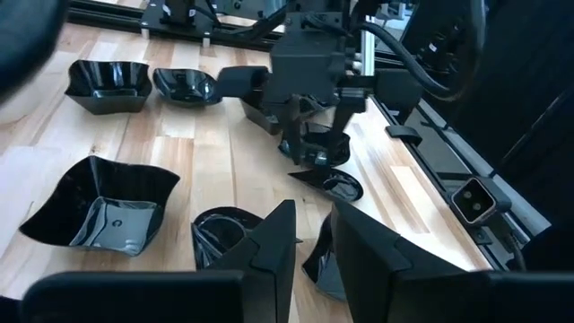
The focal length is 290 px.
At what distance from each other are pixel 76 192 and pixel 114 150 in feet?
0.272

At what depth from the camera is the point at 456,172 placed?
191.1 cm

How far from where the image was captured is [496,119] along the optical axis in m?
1.929

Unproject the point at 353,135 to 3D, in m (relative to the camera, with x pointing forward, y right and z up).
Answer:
(0.451, 0.101, 0.046)

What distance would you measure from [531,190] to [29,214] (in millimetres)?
2277

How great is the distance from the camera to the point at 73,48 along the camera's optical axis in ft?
1.476

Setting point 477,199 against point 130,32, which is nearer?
point 477,199

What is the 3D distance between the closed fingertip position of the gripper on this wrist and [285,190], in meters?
0.222

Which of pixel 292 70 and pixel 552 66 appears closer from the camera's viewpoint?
pixel 292 70

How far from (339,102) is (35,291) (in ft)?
0.796

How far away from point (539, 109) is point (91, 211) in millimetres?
2233

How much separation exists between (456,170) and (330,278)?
2.013 metres

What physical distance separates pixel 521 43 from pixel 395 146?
1980mm

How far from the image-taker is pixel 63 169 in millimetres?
284

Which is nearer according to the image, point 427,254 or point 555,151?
point 427,254

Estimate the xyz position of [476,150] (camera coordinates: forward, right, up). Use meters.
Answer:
(2.060, 1.343, 0.101)

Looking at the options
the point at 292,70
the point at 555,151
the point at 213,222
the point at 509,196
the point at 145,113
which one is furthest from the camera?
the point at 509,196

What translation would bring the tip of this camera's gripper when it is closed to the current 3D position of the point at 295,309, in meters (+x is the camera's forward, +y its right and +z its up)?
(0.127, -0.005, -0.099)

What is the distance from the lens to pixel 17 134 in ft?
0.992

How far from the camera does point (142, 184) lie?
267 millimetres

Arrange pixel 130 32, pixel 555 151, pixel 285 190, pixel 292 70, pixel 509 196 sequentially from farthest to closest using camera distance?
pixel 509 196, pixel 555 151, pixel 130 32, pixel 285 190, pixel 292 70

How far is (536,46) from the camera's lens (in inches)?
67.24

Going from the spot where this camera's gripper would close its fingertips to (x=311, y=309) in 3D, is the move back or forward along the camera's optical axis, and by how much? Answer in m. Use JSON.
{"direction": "forward", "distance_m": 0.130}

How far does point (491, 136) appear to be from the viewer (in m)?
1.960

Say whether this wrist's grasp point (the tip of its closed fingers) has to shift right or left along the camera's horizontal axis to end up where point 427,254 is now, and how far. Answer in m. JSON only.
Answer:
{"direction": "right", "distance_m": 0.021}

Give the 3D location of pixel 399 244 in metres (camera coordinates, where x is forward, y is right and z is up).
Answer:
(0.070, 0.027, -0.019)

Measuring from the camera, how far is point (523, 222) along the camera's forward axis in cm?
172.2
